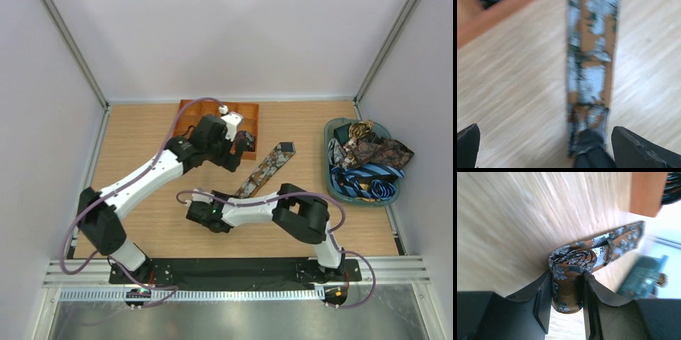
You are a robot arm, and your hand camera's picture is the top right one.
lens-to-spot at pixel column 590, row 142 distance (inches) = 11
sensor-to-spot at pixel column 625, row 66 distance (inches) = 13
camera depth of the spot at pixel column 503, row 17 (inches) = 12
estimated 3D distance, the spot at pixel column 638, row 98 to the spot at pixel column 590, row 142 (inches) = 4
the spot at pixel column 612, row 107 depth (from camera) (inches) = 13
